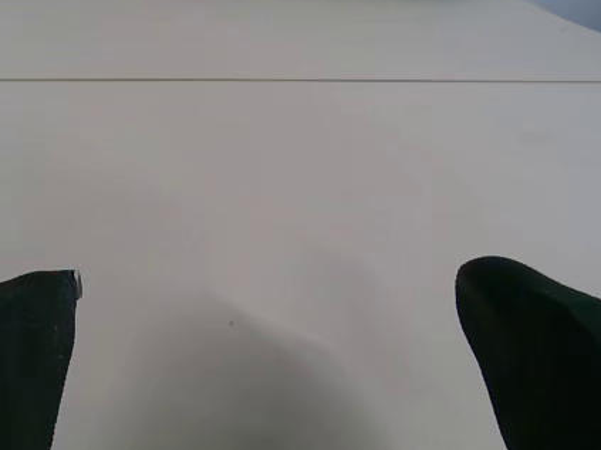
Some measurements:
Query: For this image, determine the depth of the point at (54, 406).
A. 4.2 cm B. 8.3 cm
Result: B.
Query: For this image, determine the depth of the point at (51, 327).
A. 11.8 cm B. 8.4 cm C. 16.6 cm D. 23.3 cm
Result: B.
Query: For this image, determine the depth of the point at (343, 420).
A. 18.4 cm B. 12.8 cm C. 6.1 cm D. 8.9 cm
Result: B.
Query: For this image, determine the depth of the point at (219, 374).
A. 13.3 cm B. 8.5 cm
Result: A.
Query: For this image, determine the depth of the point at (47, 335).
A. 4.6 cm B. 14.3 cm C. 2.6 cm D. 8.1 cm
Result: D.
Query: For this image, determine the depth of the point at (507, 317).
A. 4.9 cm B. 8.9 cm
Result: B.
